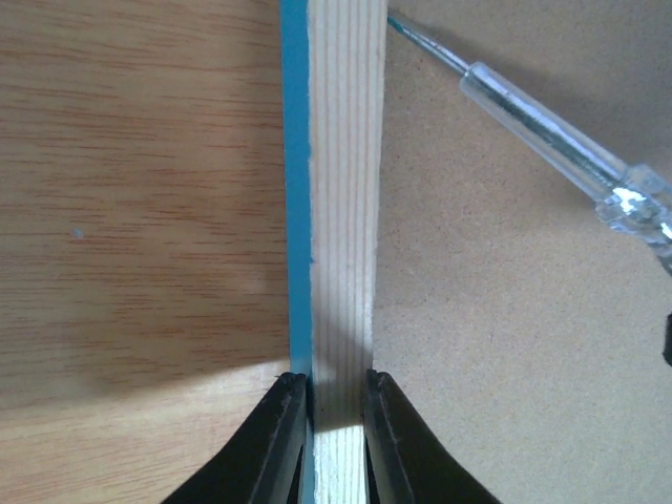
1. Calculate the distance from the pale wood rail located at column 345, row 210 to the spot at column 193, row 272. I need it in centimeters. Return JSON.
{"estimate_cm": 4.0}
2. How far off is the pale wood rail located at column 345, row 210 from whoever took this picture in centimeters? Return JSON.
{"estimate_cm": 7.7}
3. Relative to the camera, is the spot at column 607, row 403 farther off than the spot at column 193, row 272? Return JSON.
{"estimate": true}
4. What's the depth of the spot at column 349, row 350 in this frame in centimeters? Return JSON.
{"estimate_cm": 8.5}
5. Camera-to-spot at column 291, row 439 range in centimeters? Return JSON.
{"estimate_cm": 7.4}
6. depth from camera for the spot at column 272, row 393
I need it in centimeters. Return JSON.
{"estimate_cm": 8.0}
